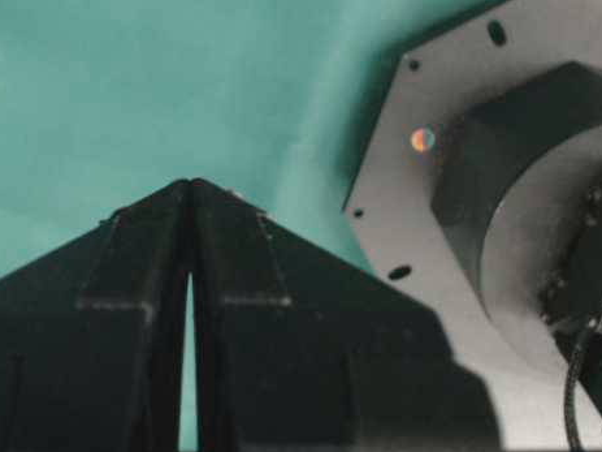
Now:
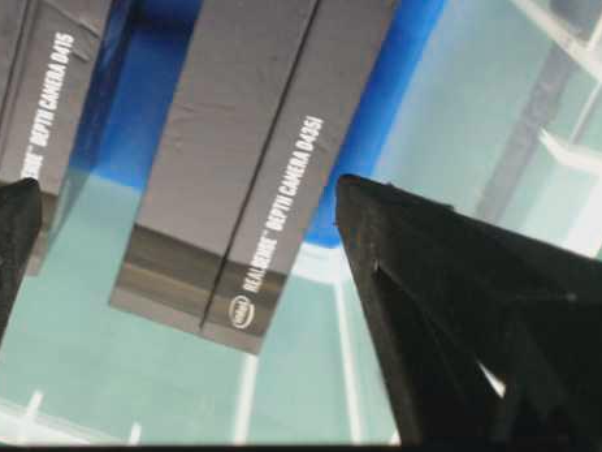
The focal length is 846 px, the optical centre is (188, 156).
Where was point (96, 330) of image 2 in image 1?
out of view
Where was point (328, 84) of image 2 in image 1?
out of view
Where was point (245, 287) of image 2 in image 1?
out of view
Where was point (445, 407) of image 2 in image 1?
on the gripper
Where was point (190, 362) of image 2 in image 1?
out of view
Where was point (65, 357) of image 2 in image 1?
out of view
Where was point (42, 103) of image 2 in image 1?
out of view
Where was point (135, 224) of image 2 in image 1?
out of view
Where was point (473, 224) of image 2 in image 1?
on the gripper
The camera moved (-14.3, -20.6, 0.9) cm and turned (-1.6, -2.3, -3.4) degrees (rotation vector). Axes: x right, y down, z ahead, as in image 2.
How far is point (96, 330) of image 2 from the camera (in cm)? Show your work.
Same point in image 1: out of view, so can't triangulate
Estimated depth ≈ 31.0 cm
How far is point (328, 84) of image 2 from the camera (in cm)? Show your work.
Same point in image 1: out of view, so can't triangulate
Estimated depth ≈ 24.4 cm
